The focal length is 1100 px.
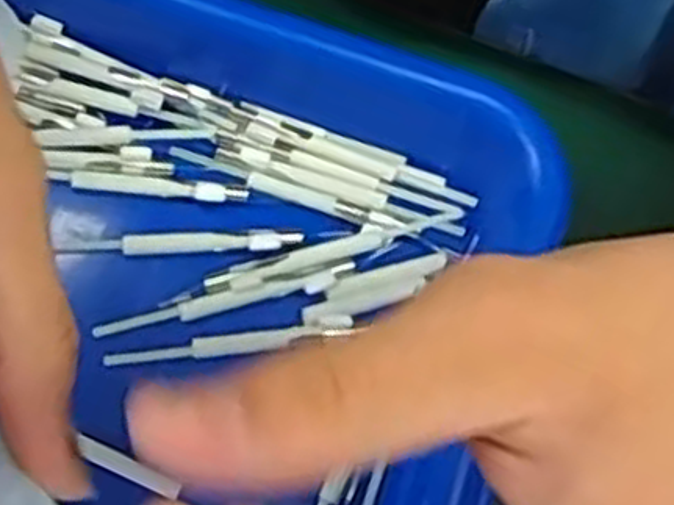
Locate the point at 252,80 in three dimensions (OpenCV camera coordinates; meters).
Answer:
(-0.024, -0.049, 0.312)

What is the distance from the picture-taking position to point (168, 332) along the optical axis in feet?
0.93

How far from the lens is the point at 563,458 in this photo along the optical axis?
17.5cm

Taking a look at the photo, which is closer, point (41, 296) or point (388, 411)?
point (388, 411)

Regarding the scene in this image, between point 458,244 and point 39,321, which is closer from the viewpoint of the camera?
point 39,321

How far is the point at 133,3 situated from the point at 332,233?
0.286ft

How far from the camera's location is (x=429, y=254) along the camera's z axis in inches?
11.86

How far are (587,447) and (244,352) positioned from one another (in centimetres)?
12.6

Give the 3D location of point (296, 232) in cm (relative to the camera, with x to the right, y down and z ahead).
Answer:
(-1.1, -0.5, 29.4)

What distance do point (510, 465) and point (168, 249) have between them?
0.13 m

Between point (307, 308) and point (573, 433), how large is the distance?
12.3cm

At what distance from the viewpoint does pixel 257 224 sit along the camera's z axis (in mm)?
294

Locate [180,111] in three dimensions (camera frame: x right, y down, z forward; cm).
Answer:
(-4.2, -3.8, 29.5)

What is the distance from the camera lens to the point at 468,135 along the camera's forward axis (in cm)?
29.9

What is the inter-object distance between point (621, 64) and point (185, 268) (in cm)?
13.4

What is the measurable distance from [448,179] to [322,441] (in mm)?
158

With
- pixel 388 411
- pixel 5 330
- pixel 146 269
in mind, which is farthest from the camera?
pixel 146 269

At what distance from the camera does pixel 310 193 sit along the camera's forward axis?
0.30m

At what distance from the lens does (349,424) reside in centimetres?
16.2

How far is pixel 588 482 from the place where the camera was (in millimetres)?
171

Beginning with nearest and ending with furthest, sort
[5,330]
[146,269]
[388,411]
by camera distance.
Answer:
[388,411], [5,330], [146,269]

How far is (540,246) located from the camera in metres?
0.29
